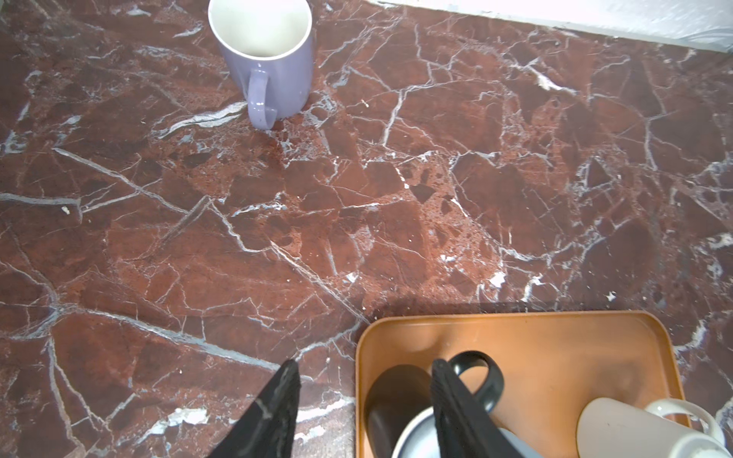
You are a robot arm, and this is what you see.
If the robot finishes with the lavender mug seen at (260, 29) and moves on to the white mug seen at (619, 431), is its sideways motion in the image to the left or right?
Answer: Right
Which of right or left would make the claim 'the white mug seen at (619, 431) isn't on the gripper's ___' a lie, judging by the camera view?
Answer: Right
